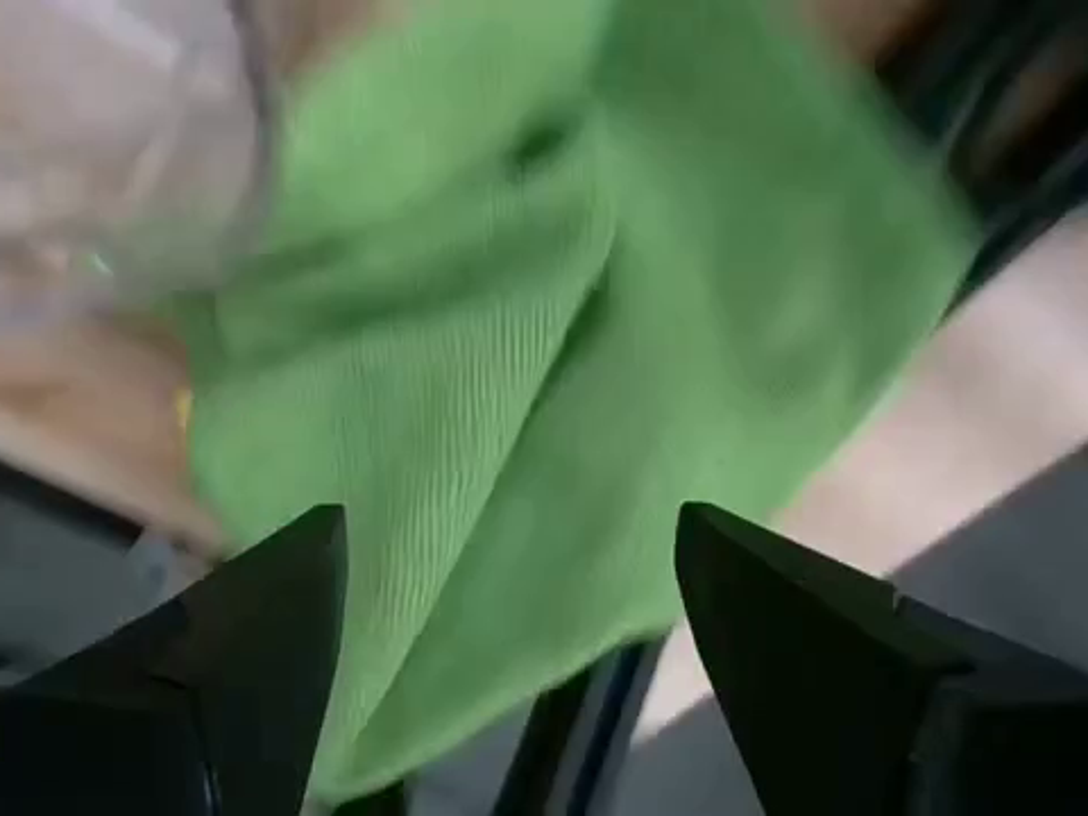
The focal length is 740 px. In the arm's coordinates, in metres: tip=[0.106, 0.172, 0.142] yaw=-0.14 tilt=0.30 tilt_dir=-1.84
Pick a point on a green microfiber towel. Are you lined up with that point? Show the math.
Green microfiber towel: at (558, 282)
Where the gripper would land: (508, 205)
Offset right in the image ≈ 0.015 m
Offset up in the image ≈ -0.017 m
Image right, in the arm's axes = (cos(yaw), sin(yaw)) = (cos(-0.14), sin(-0.14)) = (0.990, -0.140)
Image up, in the arm's axes = (-sin(yaw), cos(yaw)) = (0.140, 0.990)
Move = offset right × image right + offset up × image up = 0.015 × (0.990, -0.140) + (-0.017) × (0.140, 0.990) = (0.012, -0.019) m
Target = tip + move = (0.106, 0.172) + (0.012, -0.019) = (0.118, 0.153) m
Distance to move = √(0.012² + (-0.019)²) = 0.022 m
Lined up (within 0.02 m)? 0.022 ≥ 0.02, so no
